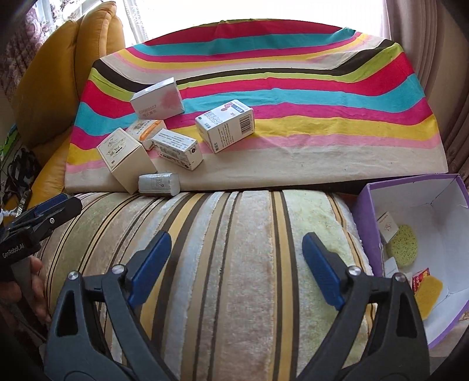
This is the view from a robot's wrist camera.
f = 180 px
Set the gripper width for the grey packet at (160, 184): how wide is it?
2.3 cm
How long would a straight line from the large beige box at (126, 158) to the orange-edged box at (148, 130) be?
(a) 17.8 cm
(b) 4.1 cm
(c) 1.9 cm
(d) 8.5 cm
d
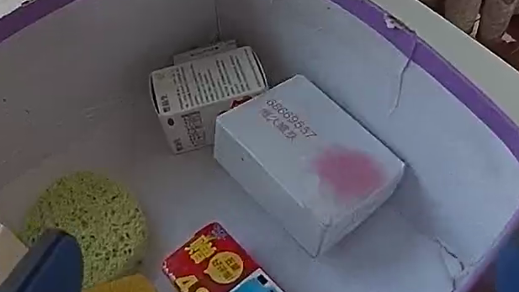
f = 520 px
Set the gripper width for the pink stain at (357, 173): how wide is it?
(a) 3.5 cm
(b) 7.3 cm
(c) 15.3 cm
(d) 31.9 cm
a
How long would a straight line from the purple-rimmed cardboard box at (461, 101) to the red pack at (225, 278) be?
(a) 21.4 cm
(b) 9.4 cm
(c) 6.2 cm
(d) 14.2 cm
d
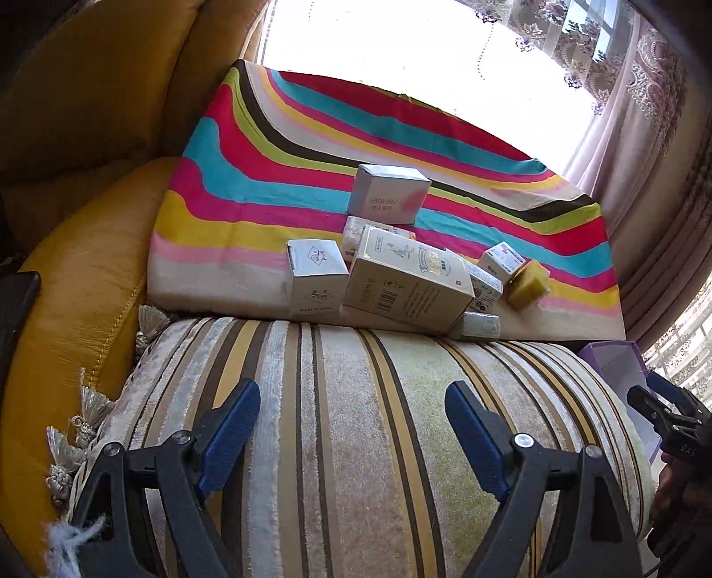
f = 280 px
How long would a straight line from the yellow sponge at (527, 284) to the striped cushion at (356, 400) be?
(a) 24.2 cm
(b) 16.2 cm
a
